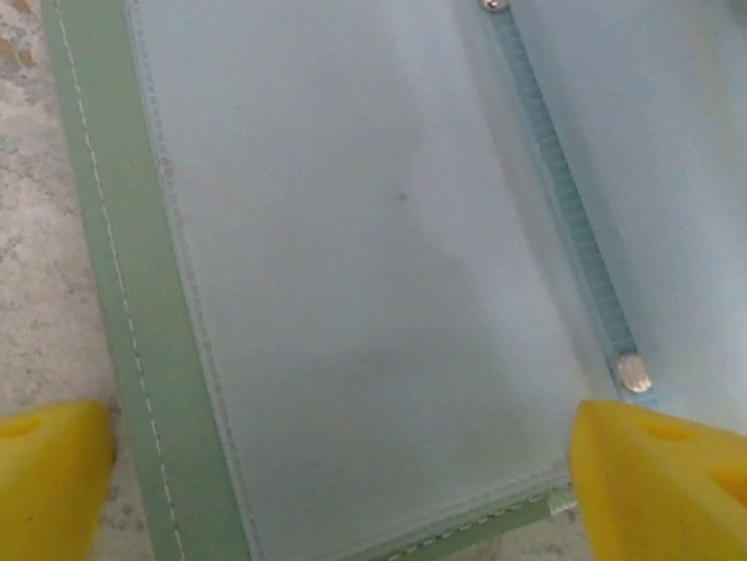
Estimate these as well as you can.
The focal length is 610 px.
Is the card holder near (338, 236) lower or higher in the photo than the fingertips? higher
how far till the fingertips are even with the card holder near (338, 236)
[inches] around 1.0 inches
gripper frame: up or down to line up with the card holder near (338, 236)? up
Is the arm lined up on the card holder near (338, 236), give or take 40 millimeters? yes
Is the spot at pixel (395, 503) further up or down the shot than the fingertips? down
